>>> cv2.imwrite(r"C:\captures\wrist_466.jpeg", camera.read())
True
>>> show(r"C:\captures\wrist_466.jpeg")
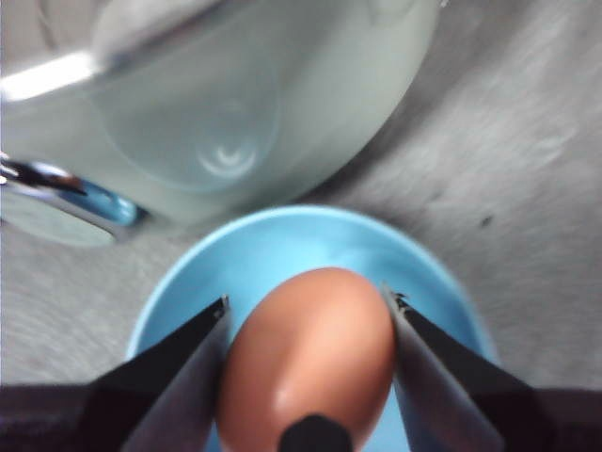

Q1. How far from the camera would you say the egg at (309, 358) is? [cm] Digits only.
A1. 9.1

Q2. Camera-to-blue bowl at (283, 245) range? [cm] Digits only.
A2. 16.7

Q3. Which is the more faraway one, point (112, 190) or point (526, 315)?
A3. point (526, 315)

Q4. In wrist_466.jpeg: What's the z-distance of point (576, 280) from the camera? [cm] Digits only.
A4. 18.4

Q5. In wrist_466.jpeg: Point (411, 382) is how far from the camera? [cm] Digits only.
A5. 10.8

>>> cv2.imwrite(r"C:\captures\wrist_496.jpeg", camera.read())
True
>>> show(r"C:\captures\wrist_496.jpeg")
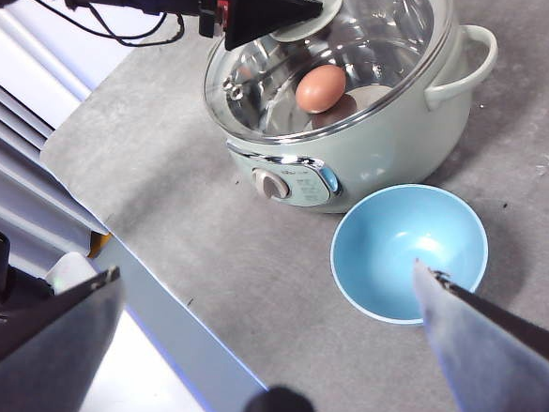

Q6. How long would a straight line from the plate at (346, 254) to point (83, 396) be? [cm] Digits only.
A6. 29.3

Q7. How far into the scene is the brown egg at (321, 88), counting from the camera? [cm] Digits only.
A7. 43.4

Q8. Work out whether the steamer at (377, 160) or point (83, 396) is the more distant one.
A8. steamer at (377, 160)

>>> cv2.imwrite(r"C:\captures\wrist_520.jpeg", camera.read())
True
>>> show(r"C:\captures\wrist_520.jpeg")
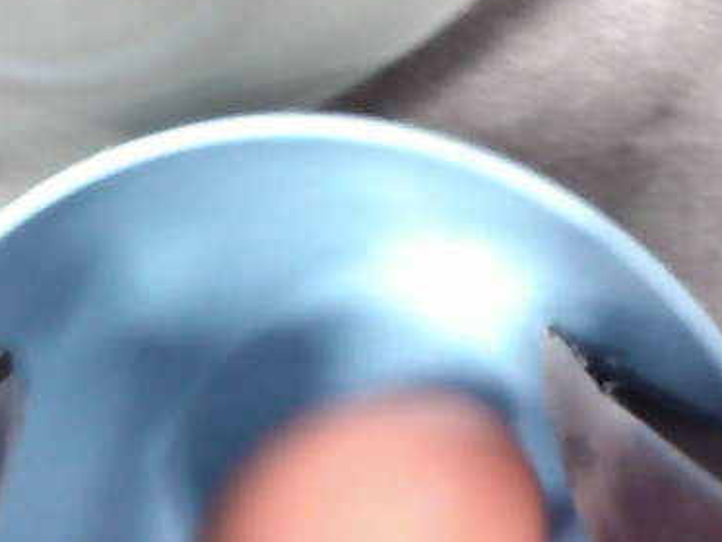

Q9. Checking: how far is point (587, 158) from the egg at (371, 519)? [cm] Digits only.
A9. 8.0

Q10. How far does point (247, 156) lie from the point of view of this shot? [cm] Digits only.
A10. 11.2

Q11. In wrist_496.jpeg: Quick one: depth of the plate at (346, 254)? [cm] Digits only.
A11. 38.0

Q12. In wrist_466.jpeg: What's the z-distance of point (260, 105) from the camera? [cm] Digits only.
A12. 11.3

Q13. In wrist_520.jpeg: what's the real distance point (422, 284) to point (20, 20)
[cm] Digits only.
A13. 8.6

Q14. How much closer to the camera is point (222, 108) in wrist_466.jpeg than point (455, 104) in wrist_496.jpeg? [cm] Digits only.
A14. 25.2

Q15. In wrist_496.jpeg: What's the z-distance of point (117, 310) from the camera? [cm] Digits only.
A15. 12.3

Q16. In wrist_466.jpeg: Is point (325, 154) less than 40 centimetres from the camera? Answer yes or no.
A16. yes

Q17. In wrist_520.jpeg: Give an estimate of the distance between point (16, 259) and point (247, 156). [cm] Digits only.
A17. 3.3

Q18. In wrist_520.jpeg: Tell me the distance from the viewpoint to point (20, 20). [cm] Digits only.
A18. 15.2

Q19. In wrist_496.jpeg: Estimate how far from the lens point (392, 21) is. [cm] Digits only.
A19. 42.6

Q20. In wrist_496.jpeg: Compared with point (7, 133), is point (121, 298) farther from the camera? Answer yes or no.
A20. no

